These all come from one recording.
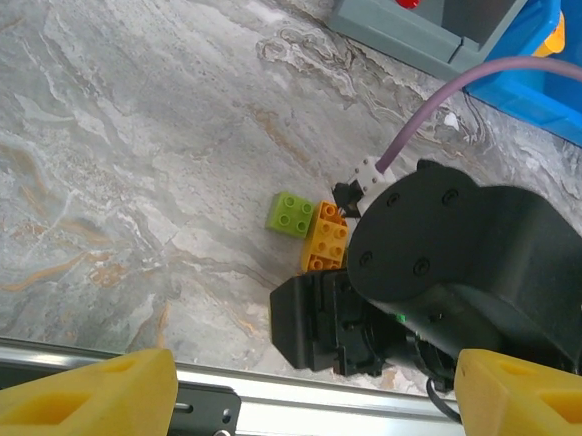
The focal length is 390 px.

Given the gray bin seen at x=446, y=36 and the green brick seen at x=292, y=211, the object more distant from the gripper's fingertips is the gray bin.
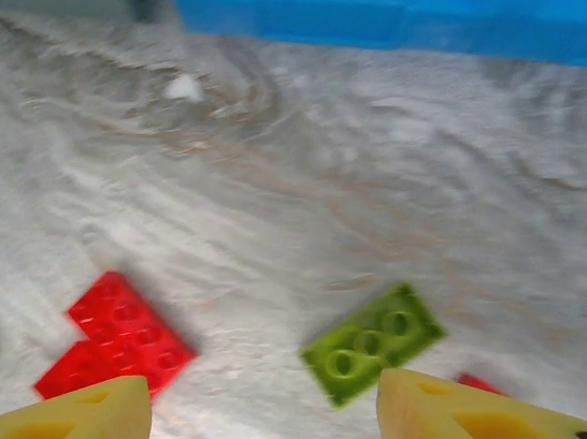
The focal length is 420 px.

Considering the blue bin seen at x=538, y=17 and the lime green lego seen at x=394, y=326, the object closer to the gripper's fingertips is the lime green lego.
